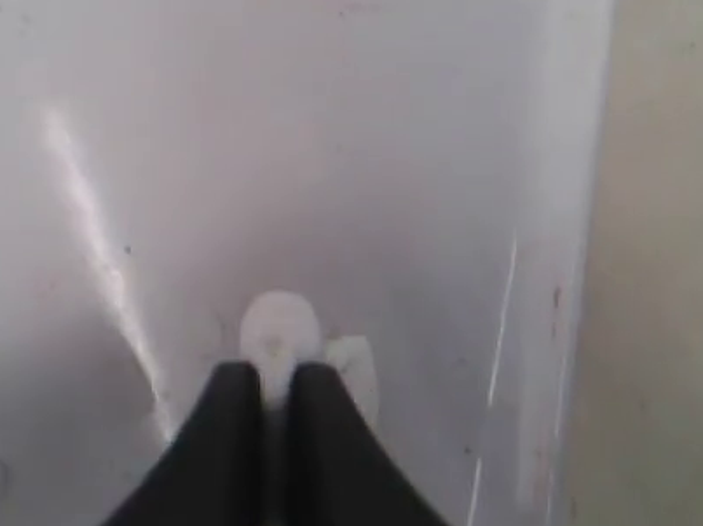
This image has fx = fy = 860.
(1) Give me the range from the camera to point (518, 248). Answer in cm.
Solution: 22.2 cm
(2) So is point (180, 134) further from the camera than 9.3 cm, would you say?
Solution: yes
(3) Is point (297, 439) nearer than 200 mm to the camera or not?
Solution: yes
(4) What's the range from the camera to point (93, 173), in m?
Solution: 0.157 m
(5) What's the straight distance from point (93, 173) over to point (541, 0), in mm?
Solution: 142 mm
